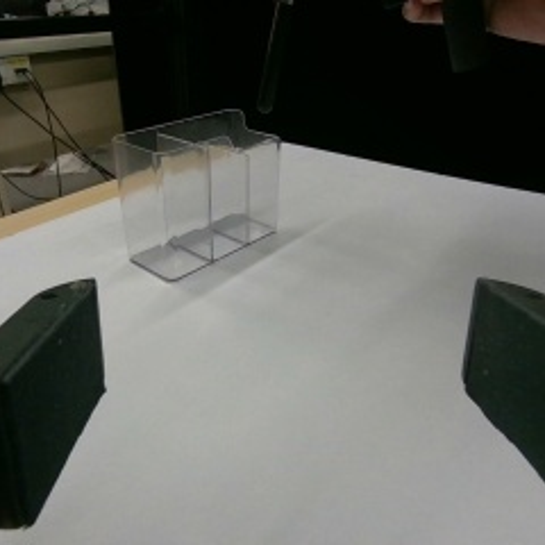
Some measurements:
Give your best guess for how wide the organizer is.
130 mm.

